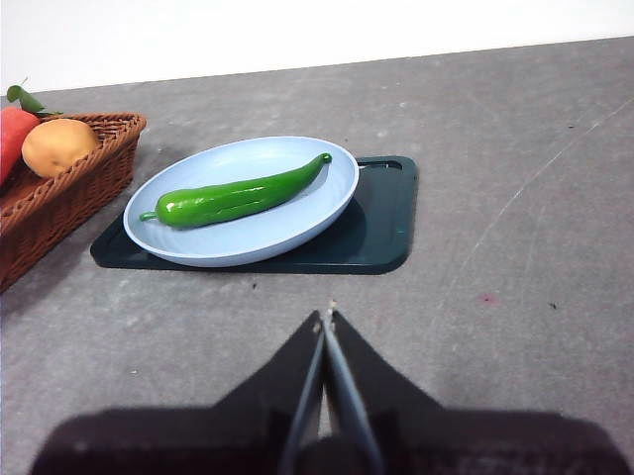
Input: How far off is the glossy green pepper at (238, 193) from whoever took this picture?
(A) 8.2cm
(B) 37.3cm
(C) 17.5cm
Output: B
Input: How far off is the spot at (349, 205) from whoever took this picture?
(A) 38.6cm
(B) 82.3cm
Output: A
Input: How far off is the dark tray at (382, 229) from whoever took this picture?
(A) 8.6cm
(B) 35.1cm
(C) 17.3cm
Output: B
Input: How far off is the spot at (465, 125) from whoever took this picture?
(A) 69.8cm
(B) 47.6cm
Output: B
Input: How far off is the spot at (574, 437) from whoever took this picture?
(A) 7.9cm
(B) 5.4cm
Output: B
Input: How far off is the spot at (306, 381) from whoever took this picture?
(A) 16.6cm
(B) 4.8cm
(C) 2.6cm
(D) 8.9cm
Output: D
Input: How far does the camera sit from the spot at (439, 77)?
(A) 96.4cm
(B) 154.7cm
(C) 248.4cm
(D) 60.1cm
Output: D
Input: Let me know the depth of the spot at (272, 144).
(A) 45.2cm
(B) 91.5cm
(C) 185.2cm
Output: A
